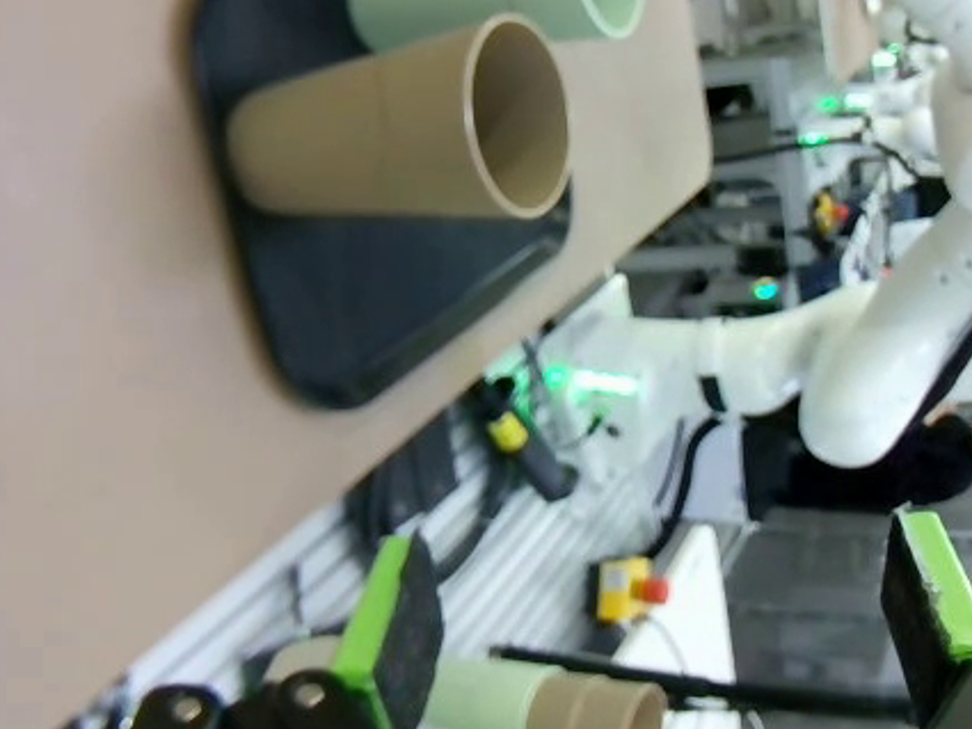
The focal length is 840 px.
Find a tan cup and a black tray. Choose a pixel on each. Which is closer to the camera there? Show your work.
Tan cup: at (447, 124), depth: about 31.4 cm
Black tray: at (360, 300), depth: about 48.0 cm
Comparison: 31.4 < 48.0
Answer: tan cup
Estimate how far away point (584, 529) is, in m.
1.04
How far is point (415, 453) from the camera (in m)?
0.72
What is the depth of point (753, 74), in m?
2.24
